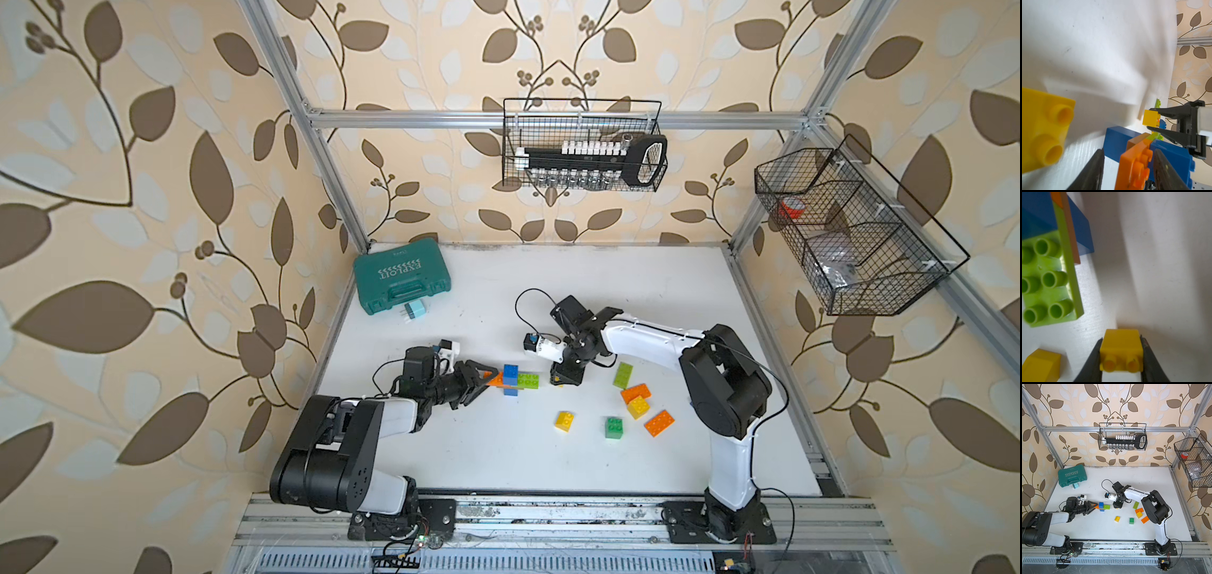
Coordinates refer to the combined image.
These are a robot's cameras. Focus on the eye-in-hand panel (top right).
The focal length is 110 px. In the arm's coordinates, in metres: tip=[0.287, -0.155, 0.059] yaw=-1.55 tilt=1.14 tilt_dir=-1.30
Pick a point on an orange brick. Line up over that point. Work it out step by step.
Orange brick: at (1134, 166)
Going straight down, the gripper lands at: (1129, 154)
Error right in the picture ≈ -0.018 m (measured in the arm's xy plane; from this camera angle, the point appears right of the landing spot)
Error up in the picture ≈ 0.009 m (measured in the arm's xy plane; from this camera angle, the point appears below the landing spot)
Picture right, in the arm's axes = (cos(yaw), sin(yaw)) = (cos(-1.55), sin(-1.55)) = (0.021, -1.000)
Picture up, in the arm's axes = (-sin(yaw), cos(yaw)) = (1.000, 0.021)
Move = error right × picture right + error up × picture up = -0.018 × (0.021, -1.000) + 0.009 × (1.000, 0.021) = (0.009, 0.018) m
Goal = tip + move = (0.287, -0.155) + (0.009, 0.018) = (0.296, -0.137) m
Length of the move = √(0.009² + 0.018²) = 0.02012 m
Lined up to begin with (within 0.02 m)? 0.02012 ≥ 0.02, so no
